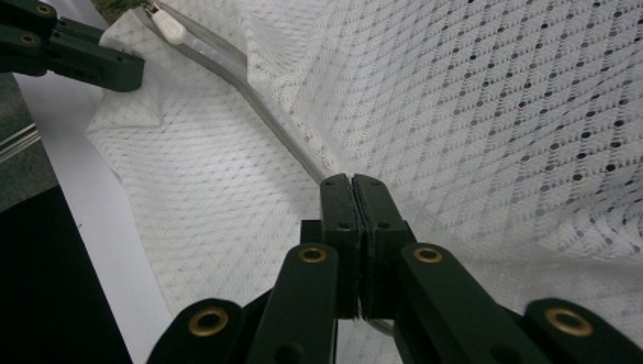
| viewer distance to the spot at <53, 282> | 245 mm |
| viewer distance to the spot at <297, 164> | 171 mm |
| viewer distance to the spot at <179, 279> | 153 mm |
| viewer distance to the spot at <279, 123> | 172 mm |
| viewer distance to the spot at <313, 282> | 62 mm |
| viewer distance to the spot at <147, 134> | 195 mm |
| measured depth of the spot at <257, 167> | 179 mm |
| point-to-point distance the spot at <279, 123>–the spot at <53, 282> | 220 mm |
